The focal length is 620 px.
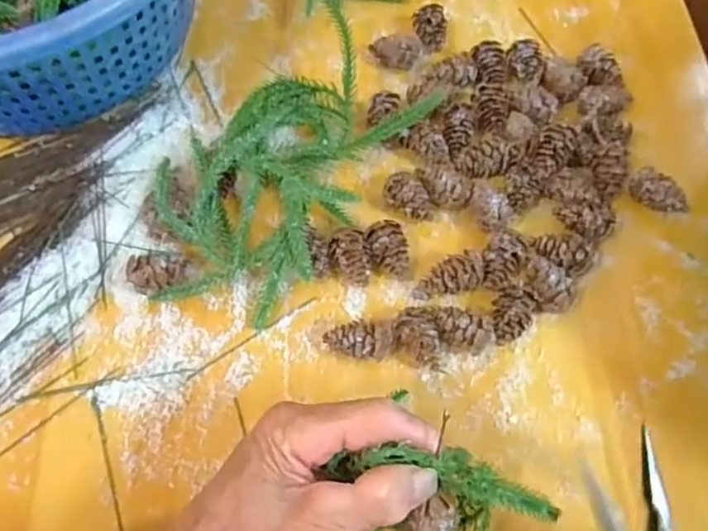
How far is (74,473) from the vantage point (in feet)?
1.035

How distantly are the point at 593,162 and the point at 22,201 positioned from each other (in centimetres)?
35.4

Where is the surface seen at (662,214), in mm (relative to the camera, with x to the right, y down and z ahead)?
(190, -31, 381)

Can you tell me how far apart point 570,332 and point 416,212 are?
111 millimetres

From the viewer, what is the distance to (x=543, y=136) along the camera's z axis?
36.4 centimetres

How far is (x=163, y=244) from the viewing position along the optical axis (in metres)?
0.364

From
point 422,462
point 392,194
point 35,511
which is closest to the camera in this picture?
point 422,462

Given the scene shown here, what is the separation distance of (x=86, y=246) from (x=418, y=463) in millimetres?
231

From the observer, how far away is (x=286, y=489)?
242 millimetres

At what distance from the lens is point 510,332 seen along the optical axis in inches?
13.12

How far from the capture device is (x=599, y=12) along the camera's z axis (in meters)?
0.465

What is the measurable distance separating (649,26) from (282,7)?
27.3cm

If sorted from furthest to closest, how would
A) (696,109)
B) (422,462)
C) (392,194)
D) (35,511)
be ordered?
(696,109)
(392,194)
(35,511)
(422,462)

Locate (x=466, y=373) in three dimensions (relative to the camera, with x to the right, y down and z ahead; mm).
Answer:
(61, 59, 337)

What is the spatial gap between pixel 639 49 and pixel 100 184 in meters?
0.384

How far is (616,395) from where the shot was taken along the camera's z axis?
1.095 feet

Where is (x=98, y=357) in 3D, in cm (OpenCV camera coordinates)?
(-14.0, 5.0, 33.9)

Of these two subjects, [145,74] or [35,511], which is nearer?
[35,511]

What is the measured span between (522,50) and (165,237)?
265 mm

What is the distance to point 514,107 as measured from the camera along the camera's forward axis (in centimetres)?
40.4

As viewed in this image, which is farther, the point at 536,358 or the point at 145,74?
the point at 145,74

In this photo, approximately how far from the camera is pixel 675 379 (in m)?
0.337

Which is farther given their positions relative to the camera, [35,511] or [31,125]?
[31,125]
